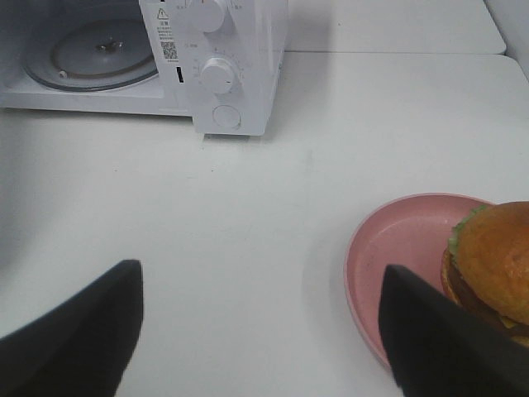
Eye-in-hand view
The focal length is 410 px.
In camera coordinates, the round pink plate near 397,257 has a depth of forty centimetres.
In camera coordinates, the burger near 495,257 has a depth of thirty centimetres.
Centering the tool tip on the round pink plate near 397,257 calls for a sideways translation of thirteen centimetres right.
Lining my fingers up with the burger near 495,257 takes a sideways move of seventeen centimetres right.
